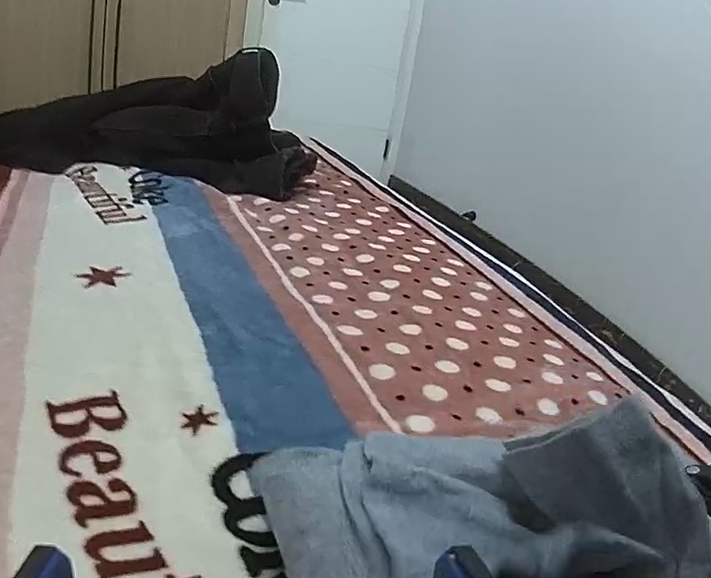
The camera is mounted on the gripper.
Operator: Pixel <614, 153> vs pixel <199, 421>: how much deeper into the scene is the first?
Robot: 145cm
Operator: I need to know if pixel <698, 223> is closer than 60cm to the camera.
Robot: no
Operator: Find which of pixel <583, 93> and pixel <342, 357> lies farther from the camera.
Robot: pixel <583, 93>
